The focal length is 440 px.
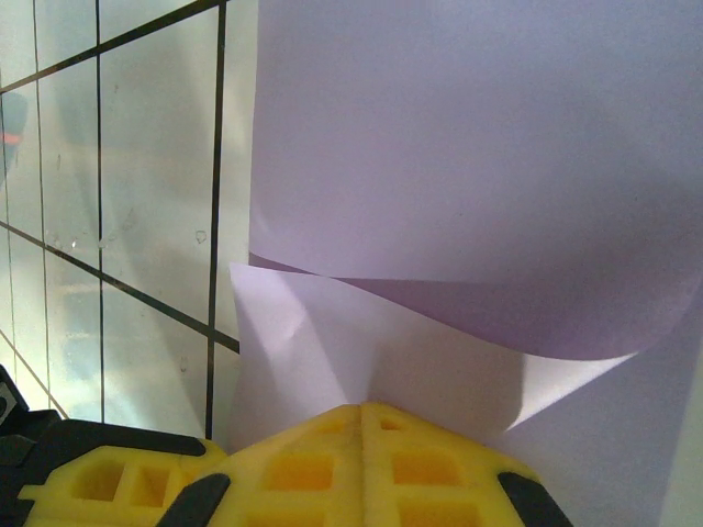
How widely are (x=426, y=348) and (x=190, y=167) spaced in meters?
0.100

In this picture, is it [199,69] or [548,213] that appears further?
[199,69]

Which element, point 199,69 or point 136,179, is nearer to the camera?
point 199,69

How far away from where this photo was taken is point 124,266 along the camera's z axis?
0.183 metres

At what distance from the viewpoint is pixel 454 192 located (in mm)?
78

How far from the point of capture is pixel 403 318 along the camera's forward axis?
8.8cm

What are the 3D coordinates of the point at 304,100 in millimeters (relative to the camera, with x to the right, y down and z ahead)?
(-11, -40, 103)

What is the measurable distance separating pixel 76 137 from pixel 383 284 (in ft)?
0.660

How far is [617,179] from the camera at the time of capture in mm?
61

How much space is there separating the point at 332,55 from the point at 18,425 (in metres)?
0.146

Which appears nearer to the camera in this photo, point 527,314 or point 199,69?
point 527,314

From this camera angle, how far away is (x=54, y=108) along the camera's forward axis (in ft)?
0.771

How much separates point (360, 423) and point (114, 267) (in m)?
0.157

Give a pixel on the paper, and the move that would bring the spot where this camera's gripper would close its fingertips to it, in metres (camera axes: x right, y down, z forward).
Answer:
(473, 143), offset (0.019, -0.056, -0.018)

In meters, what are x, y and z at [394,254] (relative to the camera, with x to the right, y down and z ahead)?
(0.009, -0.003, 0.088)

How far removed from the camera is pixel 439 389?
83mm

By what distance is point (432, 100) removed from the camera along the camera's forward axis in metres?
0.080

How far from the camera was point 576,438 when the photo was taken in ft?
0.221
